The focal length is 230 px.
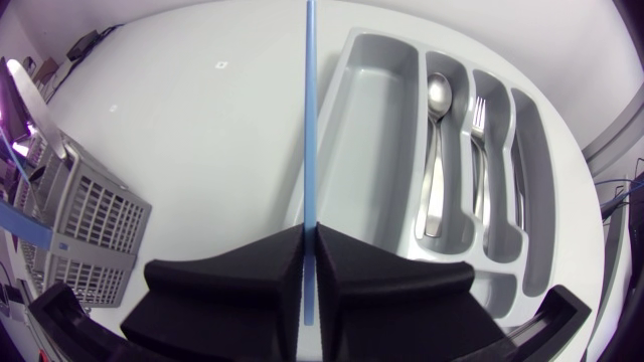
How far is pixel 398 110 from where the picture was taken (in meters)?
0.25

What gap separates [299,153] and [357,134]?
65 mm

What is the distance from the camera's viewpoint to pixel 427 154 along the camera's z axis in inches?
8.67

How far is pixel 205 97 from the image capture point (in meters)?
0.28

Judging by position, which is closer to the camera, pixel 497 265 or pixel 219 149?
pixel 497 265

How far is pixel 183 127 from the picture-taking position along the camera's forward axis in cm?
25.6

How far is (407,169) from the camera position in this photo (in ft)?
0.59

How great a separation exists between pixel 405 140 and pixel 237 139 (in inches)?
6.92

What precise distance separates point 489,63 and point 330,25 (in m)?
0.31

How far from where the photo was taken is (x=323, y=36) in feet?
1.05

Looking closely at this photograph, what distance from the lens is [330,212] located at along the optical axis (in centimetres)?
20.4

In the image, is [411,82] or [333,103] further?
[411,82]

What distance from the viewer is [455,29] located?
14.43 inches

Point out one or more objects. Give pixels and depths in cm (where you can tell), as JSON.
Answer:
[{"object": "fork", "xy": [478, 151], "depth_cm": 21.7}, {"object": "long blue stick", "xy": [310, 120]}, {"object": "spoon", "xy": [436, 151], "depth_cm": 22.2}, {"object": "organizer", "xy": [377, 120], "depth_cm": 24.5}]

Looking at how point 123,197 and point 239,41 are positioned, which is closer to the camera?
point 123,197

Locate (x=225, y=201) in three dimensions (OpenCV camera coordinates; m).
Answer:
(-0.085, 0.032, 0.213)

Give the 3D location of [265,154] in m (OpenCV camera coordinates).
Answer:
(-0.049, -0.016, 0.233)

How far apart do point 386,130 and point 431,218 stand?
105mm
